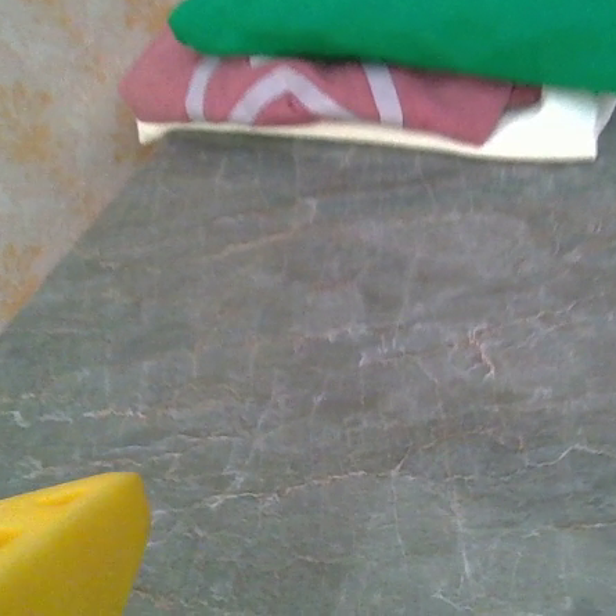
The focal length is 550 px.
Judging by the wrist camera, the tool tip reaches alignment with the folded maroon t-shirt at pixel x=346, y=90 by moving up.
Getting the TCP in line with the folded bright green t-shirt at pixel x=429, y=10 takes 1 inch to the right and 3 inches up.
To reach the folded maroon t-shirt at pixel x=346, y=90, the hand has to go left.
